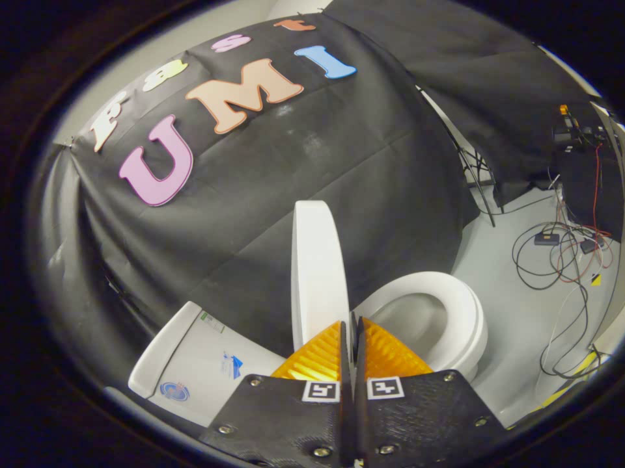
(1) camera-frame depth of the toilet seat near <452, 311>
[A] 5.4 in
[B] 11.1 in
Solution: [B]
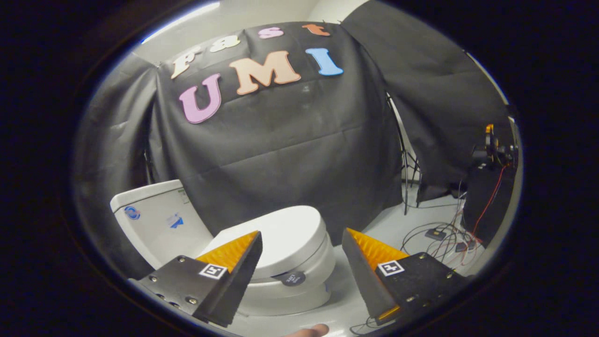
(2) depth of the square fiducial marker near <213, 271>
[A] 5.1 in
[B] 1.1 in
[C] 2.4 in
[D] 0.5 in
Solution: [C]
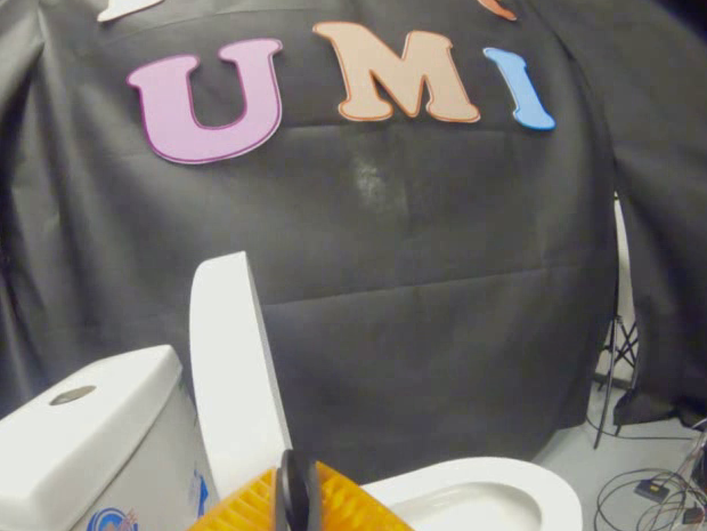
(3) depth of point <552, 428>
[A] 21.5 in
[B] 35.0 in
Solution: [B]
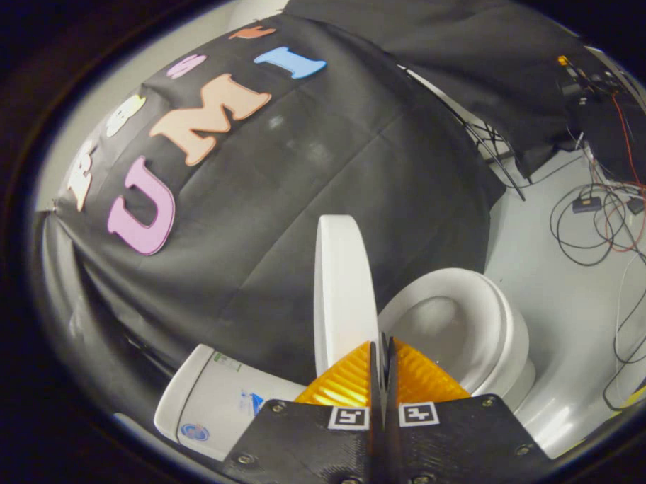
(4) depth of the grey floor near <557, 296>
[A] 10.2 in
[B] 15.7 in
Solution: [B]
